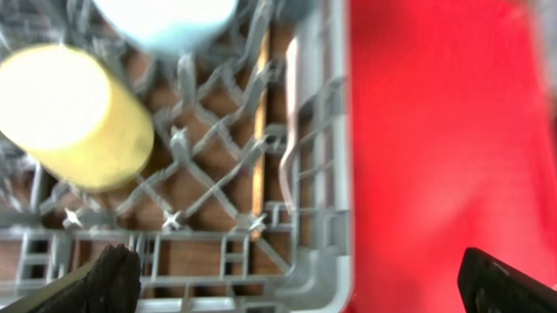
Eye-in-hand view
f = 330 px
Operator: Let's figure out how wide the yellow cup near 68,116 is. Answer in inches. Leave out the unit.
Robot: 2.4
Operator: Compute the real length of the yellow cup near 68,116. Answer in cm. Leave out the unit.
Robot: 10.6
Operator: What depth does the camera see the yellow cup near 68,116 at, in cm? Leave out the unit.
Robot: 17.1
